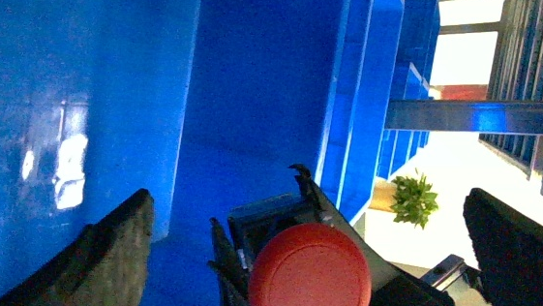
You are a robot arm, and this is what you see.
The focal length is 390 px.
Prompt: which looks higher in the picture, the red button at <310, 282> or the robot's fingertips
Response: the robot's fingertips

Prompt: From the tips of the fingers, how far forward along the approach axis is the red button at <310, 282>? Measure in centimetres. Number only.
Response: 0.9

